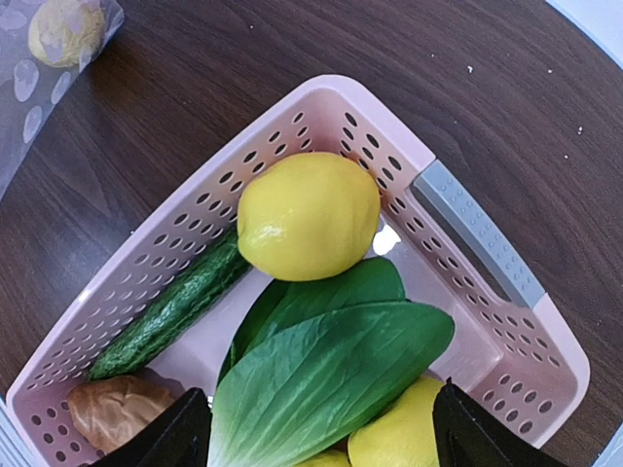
The basket at 516,357 and the green vegetable at 323,377: which is further from the camera?
Options: the green vegetable | the basket
Answer: the basket
the yellow lemon at 308,214 how wide
Options: 0.112m | 0.071m
Answer: 0.071m
How far is it from the yellow lemon at 308,214 over to the green vegetable at 323,377?
Options: 0.041m | 0.242m | 0.134m | 0.074m
Answer: 0.074m
